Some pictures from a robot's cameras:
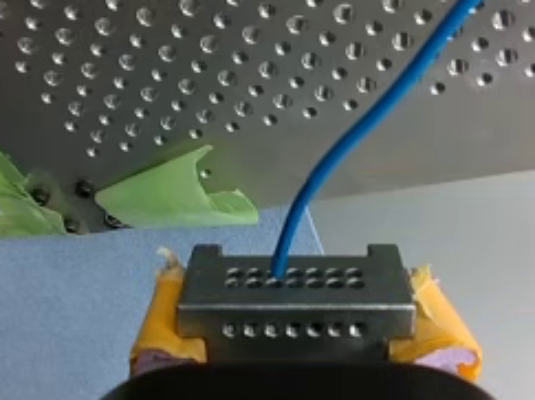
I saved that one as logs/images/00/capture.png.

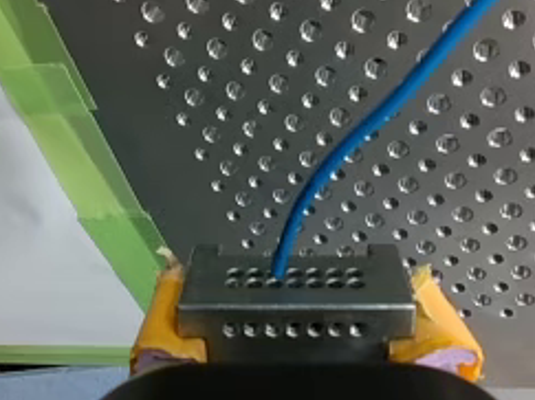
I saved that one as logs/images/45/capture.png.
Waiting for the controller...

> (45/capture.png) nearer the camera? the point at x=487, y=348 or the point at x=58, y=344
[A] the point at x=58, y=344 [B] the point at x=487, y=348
B
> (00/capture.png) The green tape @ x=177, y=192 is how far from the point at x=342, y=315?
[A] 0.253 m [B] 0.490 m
A
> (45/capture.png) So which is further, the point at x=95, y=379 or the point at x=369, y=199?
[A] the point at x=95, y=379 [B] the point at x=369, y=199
A
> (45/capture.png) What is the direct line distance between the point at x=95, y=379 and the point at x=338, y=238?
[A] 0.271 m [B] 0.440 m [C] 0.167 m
A
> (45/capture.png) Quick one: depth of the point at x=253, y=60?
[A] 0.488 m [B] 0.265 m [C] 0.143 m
B
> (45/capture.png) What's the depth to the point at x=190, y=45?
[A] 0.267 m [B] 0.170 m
A
